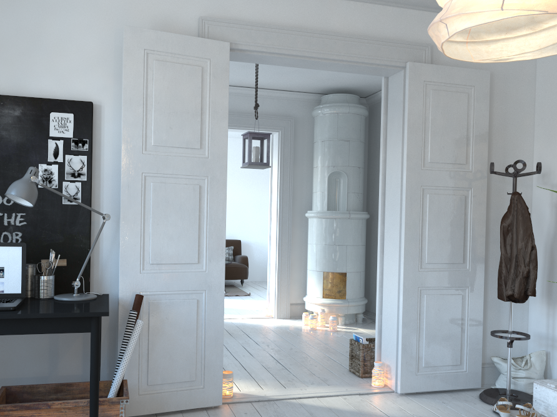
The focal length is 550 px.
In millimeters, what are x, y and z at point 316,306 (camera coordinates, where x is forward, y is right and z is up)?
(6518, 453, -1167)

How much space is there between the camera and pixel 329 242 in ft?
21.2

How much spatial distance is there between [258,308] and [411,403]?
13.2 ft

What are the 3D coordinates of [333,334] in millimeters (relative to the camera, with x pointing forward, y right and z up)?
(5954, 596, -1363)

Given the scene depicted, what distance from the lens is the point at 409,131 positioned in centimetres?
392

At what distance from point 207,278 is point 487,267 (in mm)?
2152

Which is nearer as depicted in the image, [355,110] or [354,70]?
[354,70]

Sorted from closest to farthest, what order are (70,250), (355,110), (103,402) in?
(103,402), (70,250), (355,110)

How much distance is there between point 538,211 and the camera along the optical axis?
4.25 meters

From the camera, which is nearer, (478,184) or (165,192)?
(165,192)

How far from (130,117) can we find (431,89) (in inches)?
82.9

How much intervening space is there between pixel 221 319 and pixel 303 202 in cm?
363

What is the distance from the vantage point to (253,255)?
1089 cm

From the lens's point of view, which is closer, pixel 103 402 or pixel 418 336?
pixel 103 402

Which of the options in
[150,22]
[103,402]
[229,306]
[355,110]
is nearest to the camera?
[103,402]

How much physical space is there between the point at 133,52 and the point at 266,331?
363cm

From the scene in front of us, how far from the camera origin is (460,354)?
402 centimetres

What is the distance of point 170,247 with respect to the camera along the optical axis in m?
3.37

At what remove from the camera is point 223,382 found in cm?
368

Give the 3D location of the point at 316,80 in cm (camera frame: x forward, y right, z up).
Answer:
(634, 43, 144)

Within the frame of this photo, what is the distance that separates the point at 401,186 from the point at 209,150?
1422mm

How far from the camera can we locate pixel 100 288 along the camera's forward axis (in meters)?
3.37

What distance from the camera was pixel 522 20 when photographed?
1.29 metres
